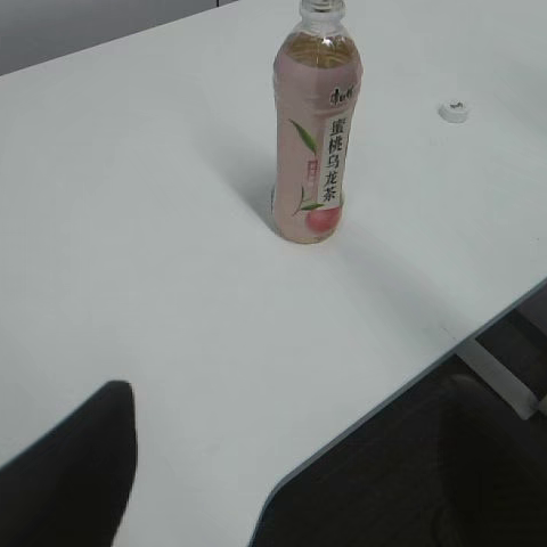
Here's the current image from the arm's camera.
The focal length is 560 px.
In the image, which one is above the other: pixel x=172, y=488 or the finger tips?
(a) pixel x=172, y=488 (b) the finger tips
b
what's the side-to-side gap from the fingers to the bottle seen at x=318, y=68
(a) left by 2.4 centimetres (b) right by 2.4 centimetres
b
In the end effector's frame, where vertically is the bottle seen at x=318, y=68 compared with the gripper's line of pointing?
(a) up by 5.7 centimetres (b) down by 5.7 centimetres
a
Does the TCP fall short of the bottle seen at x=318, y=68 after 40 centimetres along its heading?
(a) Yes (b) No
b
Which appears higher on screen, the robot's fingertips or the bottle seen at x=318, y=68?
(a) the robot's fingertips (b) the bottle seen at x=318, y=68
b
